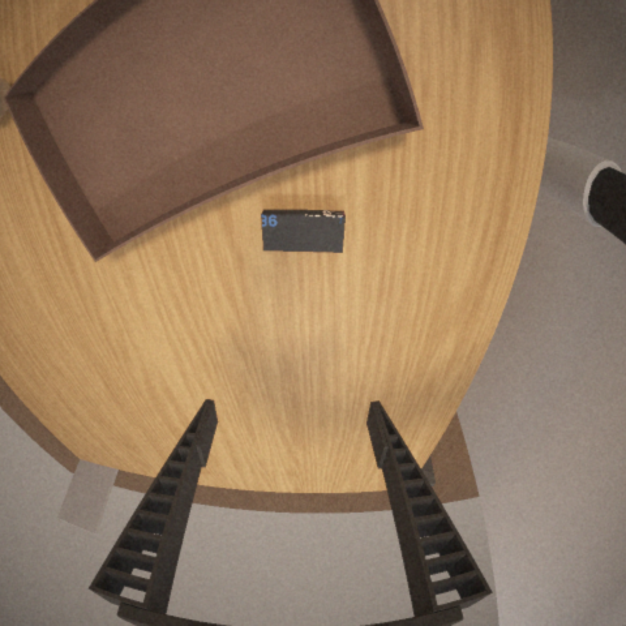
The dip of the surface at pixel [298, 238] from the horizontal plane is 0 degrees.
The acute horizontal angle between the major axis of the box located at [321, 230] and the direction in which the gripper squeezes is 1 degree.
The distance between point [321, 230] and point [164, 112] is 19.8 cm.
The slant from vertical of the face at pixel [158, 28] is 90 degrees.
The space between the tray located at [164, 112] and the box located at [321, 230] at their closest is 3.8 cm.
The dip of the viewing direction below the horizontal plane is 52 degrees.
